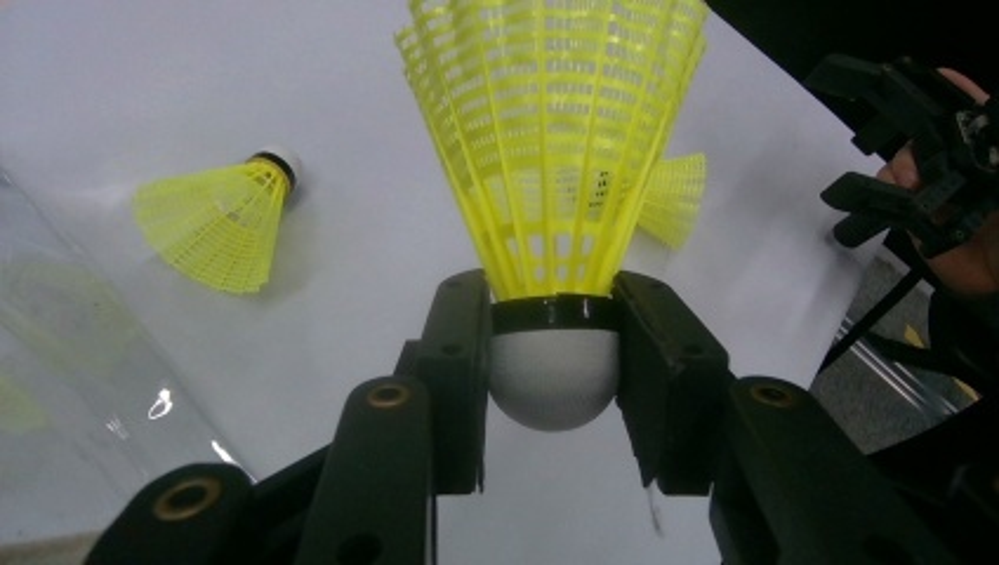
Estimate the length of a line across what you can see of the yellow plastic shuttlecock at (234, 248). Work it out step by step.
Physical size ≈ 5.9 cm
Edges: (211, 171), (248, 290)
Apparent size = √((248 − 211)² + (290 − 171)²) = 125 px
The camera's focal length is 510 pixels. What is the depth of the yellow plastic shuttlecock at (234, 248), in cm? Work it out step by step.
Depth = focal length × physical size ÷ apparent size = 510 × 5.9 ÷ 125 = 24.1 cm
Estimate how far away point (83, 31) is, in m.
0.29
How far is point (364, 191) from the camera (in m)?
0.30
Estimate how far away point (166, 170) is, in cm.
27.1
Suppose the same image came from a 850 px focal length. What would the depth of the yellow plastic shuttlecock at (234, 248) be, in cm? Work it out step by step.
Depth = focal length × physical size ÷ apparent size = 850 × 5.9 ÷ 125 = 40.1 cm
